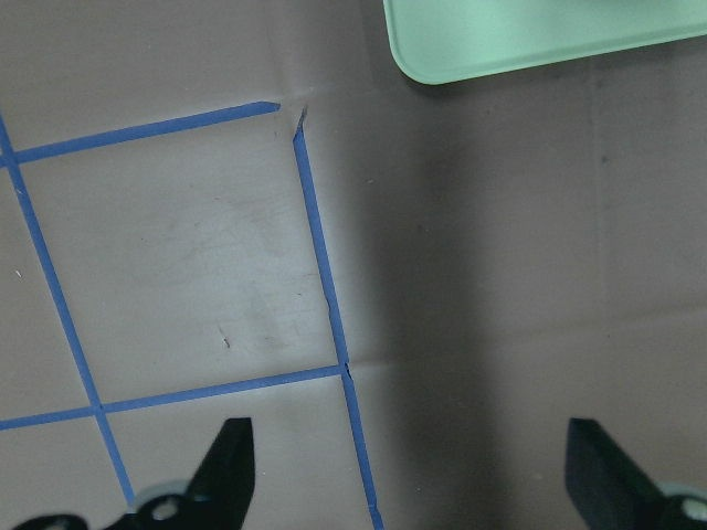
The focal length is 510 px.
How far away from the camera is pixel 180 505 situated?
0.105 m

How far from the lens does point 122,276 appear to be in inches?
17.80

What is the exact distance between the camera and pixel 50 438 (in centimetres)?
49.7

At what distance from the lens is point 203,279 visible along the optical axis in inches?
17.80

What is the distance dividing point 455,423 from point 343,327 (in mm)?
145

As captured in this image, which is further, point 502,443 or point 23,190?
point 502,443

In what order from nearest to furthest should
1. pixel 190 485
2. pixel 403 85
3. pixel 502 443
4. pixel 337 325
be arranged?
1. pixel 190 485
2. pixel 403 85
3. pixel 337 325
4. pixel 502 443

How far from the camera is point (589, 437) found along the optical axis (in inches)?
5.22

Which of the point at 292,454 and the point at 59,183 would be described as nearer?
the point at 59,183

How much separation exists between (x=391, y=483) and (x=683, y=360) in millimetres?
297

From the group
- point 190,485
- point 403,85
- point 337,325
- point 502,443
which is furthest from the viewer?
point 502,443

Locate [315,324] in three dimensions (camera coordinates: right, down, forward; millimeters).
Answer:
(-37, 52, 463)

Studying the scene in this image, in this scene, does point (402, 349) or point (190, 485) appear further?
point (402, 349)

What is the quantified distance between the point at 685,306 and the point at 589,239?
0.111 m

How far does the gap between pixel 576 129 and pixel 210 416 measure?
1.358ft

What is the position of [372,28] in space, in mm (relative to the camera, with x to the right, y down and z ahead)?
(13, -187, 400)

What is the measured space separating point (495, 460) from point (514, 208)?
0.247m

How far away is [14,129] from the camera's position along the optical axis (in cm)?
42.1

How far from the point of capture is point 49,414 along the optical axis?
1.608ft

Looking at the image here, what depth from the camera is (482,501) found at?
1.677 ft

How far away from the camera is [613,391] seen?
478 mm

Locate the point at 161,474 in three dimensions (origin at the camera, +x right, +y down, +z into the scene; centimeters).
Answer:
(-19.3, 20.5, 50.6)

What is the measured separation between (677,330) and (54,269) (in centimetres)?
55.9
